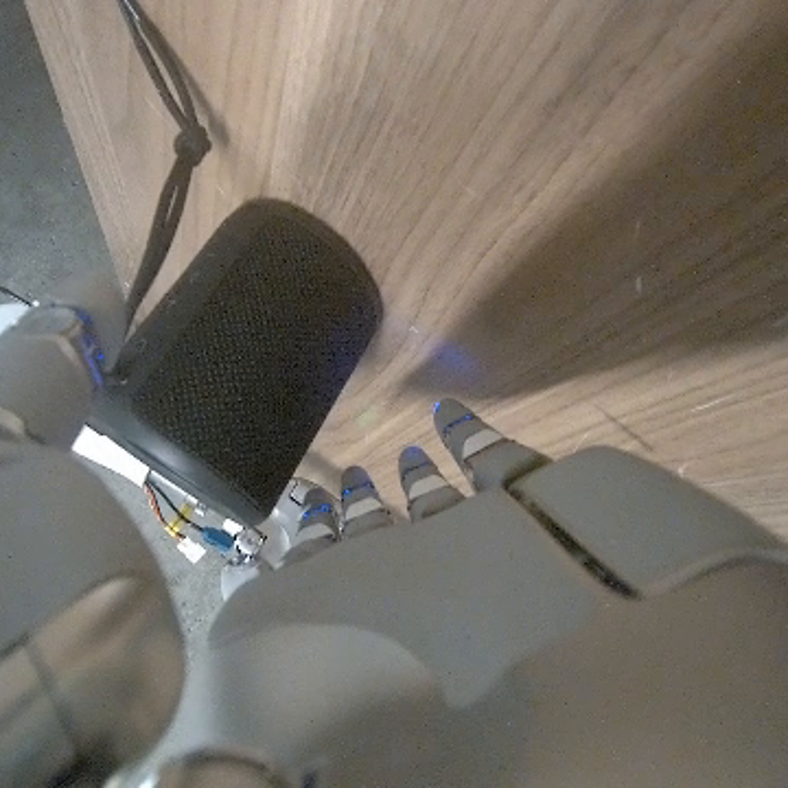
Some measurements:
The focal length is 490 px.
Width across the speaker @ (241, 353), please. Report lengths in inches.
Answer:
2.9
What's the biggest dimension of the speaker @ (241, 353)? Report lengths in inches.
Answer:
4.1
